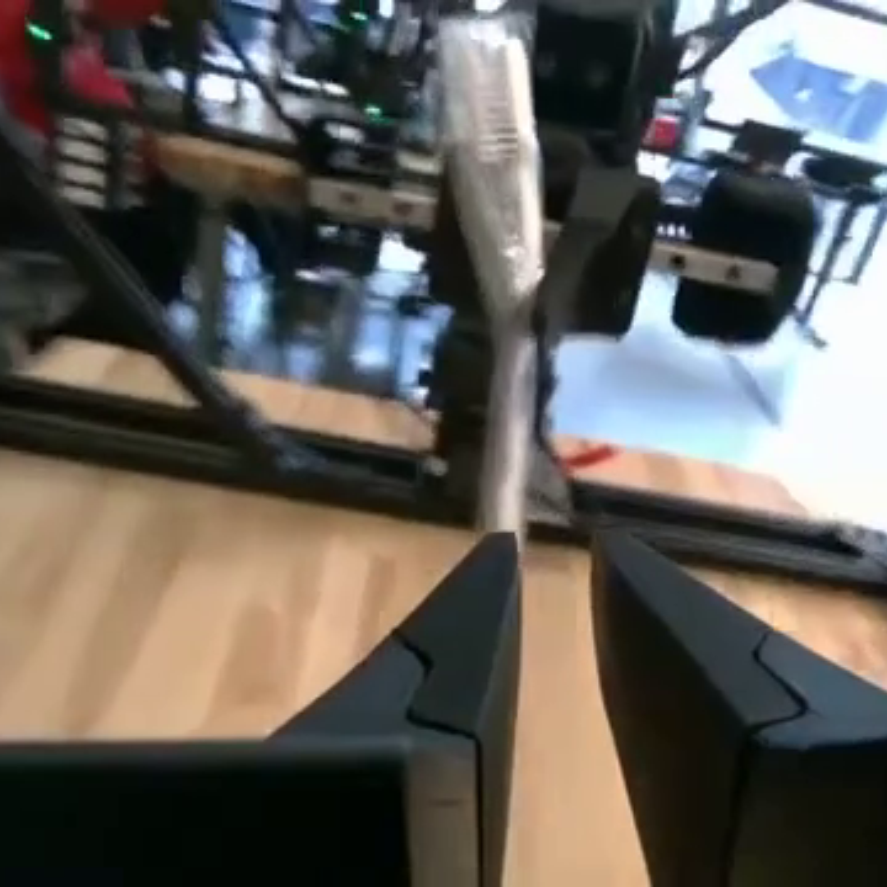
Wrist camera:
[request] Does reaching the toothbrush @ (x=486, y=171) mean moving the hand left or right?
[reply] left
[request] From this vantage point, how far off is the toothbrush @ (x=486, y=171) in inches? Just the number.
[reply] 7.7
[request] What up/down adjustment of the end effector, in its own frame, centers it on the toothbrush @ (x=486, y=171) in inches?
[reply] 1.9 up
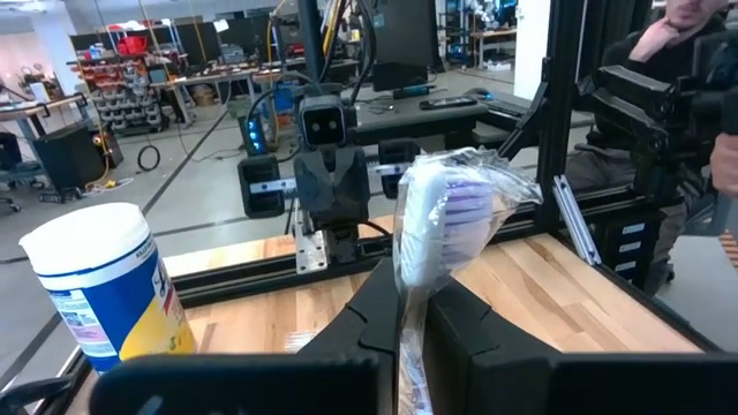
[request] From this vantage point, how far off is the wrapped toothbrush @ (x=444, y=219) in inches? Just the number.
[reply] 3.1
[request] What up/down adjustment of the end effector, in its own frame, centers it on the wrapped toothbrush @ (x=444, y=219) in inches?
[reply] 1.1 up
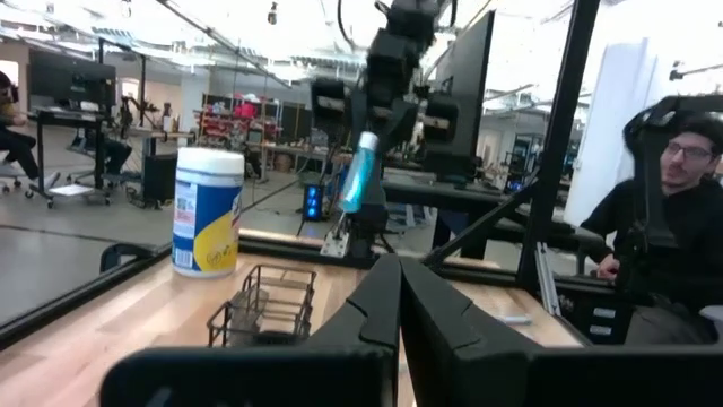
[request] From this vantage point, how far off is the canister @ (x=208, y=211) in inches? Just the number.
[reply] 15.0
